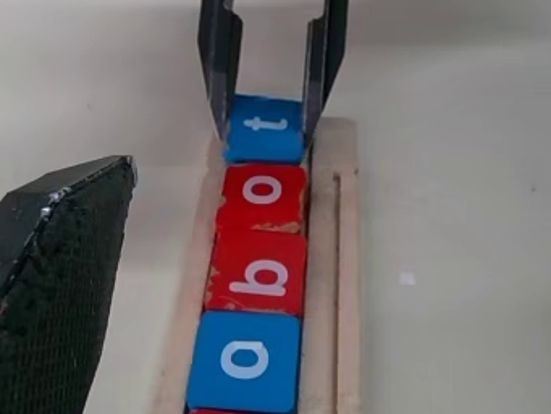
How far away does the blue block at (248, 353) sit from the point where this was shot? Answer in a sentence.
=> The depth of the blue block at (248, 353) is 0.189 meters.
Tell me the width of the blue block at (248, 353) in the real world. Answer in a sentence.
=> A gripper closing on the blue block at (248, 353) needs an opening of about 0.031 meters.
